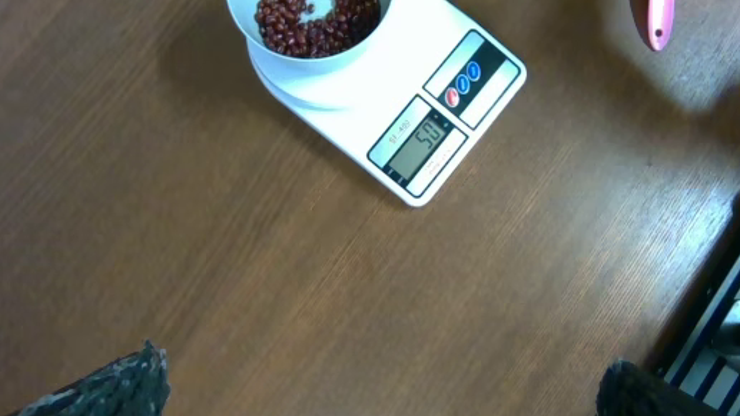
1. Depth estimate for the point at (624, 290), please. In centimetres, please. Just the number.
37.1
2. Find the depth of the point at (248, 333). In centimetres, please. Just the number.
38.0
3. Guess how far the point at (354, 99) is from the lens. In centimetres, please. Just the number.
36.9
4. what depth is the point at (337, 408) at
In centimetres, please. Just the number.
36.8
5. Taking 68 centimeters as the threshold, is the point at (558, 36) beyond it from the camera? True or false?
false
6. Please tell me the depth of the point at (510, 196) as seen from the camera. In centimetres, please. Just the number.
38.6
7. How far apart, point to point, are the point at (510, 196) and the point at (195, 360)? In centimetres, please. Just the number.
29.2
